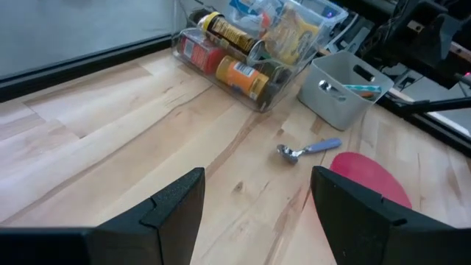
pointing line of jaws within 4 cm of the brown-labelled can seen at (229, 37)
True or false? False
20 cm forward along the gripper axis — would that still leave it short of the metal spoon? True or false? True
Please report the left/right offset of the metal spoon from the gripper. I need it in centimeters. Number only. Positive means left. -15.2
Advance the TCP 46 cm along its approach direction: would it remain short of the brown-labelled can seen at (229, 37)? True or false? False
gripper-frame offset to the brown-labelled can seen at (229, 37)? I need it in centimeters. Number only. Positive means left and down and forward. 2.5, -7.4, 34.1
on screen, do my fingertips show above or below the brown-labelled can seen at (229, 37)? Below
